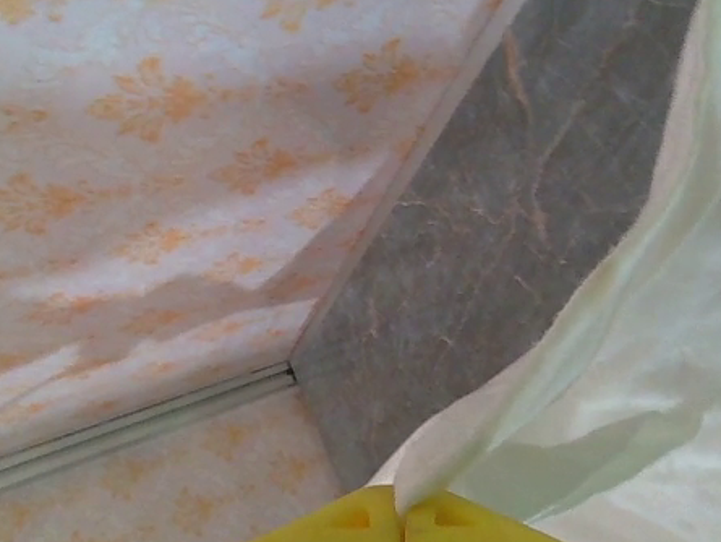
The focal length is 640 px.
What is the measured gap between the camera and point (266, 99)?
336 millimetres

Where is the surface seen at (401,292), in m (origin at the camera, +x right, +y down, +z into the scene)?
(0.031, 0.017, 0.476)

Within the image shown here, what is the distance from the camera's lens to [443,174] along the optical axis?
38.7cm

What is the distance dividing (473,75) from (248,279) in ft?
0.94

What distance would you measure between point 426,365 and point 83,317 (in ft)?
0.85

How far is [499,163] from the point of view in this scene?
0.34 metres

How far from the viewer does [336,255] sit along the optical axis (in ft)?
1.88

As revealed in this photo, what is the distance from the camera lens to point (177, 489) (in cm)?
78.1

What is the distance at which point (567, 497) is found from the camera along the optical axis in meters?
0.34

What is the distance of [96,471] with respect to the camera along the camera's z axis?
0.76 metres

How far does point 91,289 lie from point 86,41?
0.769 ft

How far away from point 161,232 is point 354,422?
0.31m

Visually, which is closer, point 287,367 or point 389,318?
point 389,318

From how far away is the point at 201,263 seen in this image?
1.596 feet

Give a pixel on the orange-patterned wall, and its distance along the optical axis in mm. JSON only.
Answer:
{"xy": [93, 138], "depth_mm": 312}

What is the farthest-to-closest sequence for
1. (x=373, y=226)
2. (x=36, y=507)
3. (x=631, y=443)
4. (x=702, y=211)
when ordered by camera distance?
1. (x=36, y=507)
2. (x=373, y=226)
3. (x=631, y=443)
4. (x=702, y=211)

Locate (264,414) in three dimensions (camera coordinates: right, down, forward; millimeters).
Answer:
(-126, 190, 847)

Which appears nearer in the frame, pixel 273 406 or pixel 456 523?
pixel 456 523
